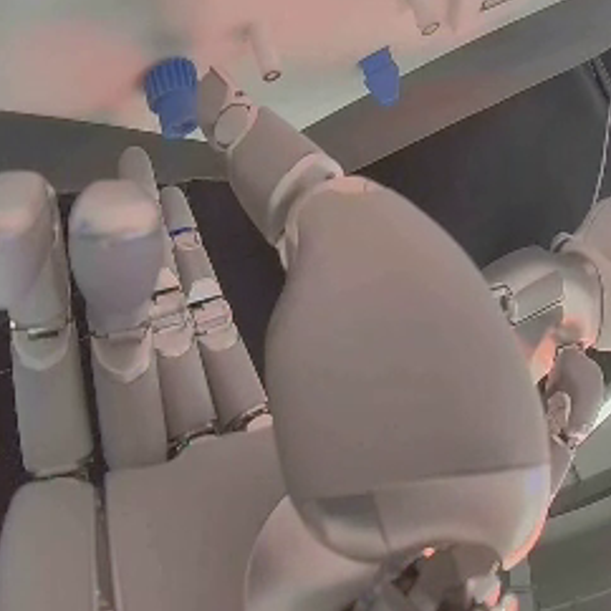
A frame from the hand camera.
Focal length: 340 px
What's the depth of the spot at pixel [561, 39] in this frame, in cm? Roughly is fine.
26
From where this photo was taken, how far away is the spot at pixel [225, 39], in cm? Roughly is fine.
11
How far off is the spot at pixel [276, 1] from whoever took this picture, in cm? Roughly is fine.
10
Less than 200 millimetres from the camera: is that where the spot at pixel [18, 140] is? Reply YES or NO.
YES
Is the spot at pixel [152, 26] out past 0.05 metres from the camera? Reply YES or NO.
YES
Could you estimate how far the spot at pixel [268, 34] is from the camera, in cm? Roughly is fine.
11
